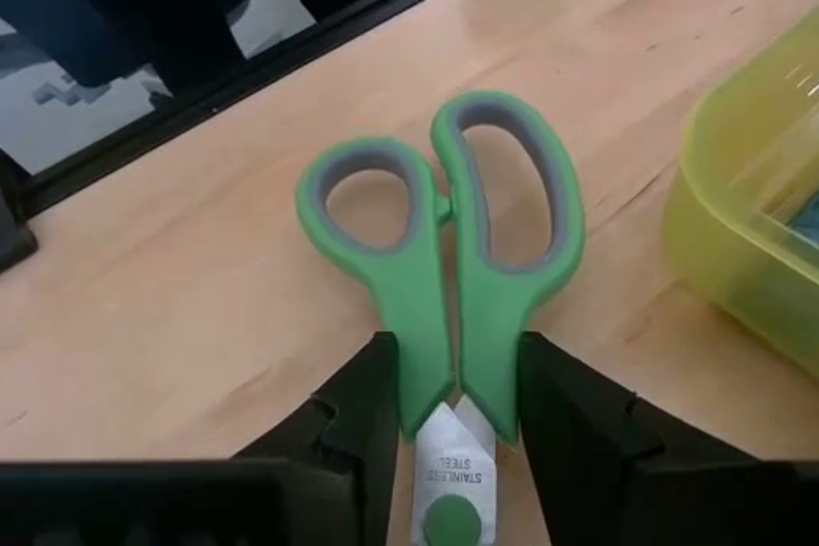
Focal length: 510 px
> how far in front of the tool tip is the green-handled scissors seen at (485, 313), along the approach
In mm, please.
12 millimeters or so.
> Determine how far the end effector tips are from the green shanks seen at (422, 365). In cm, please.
Approximately 1.1 centimeters.
